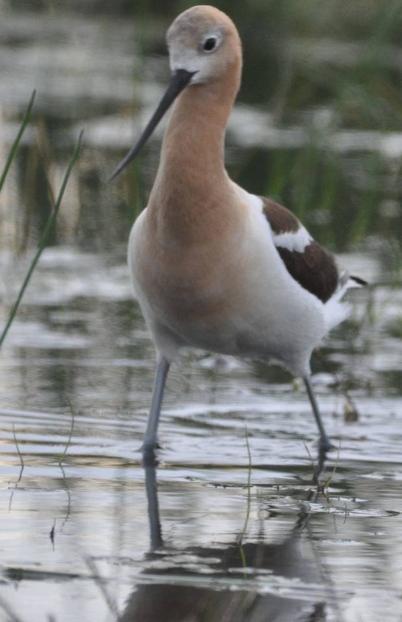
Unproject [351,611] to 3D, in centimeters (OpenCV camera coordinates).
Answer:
(32, 65, 654)

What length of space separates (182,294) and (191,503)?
4.18 ft

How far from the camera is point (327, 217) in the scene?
17977mm

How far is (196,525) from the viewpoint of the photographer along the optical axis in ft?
25.8

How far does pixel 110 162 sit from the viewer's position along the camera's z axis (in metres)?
21.1

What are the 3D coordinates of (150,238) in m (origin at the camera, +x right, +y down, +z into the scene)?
(-0.16, -0.23, 9.62)

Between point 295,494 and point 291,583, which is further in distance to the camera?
point 295,494

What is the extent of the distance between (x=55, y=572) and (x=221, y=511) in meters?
1.70

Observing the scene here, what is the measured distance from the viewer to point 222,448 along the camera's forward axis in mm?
9902

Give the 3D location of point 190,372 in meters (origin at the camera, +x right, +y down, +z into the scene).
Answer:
(-0.05, 0.25, 12.57)

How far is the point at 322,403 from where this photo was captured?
11.8 metres

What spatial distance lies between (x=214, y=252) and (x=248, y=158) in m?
5.85

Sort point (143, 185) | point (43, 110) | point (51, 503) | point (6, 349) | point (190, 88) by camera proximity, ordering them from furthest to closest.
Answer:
point (43, 110) > point (143, 185) > point (6, 349) > point (190, 88) > point (51, 503)

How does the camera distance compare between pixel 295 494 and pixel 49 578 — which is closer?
pixel 49 578

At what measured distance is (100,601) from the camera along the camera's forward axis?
6448 mm

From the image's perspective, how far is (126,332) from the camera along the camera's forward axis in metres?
13.3

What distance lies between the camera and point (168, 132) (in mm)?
9840

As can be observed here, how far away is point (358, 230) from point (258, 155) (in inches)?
291

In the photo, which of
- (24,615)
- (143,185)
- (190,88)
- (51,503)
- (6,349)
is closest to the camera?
(24,615)

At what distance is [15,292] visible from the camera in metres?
14.4

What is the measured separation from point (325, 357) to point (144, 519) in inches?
202

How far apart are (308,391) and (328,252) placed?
4.30 ft

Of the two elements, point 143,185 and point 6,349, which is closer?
point 6,349
